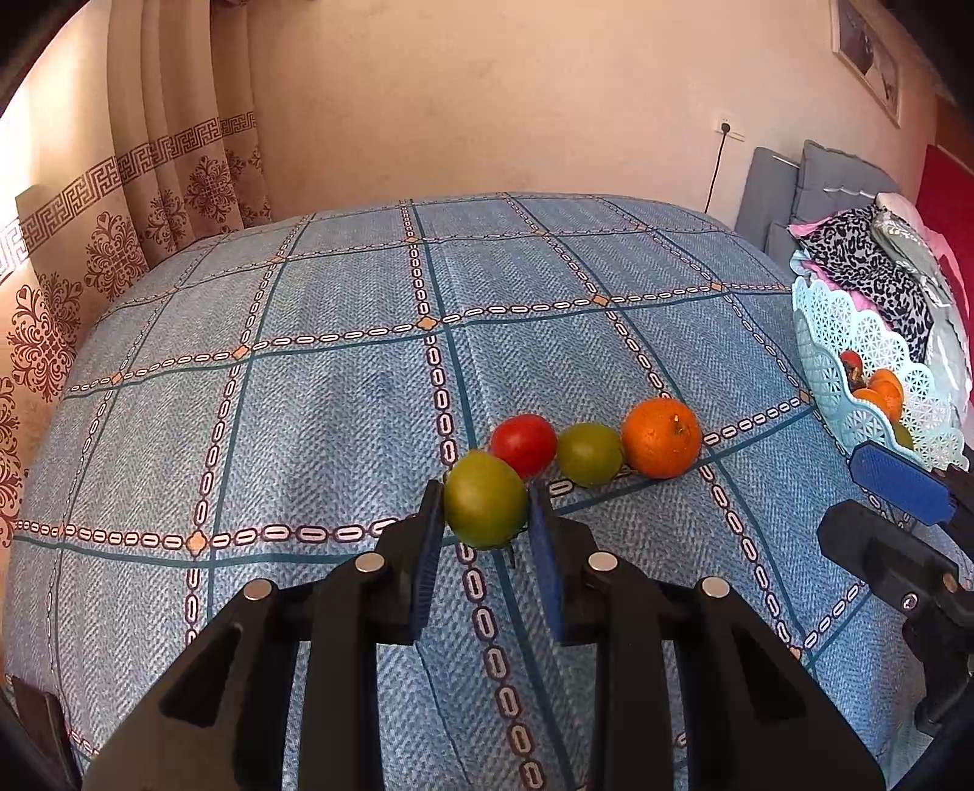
Which way would a fan aimed from the orange at <661, 429> at the green tomato at <485, 498> push the air, right or left as seen by the camera?
(a) left
(b) right
(a) left
To tow the orange at <661, 429> toward the nearer side edge of the picture, do you pull it left?
(a) yes
(b) no
(b) no
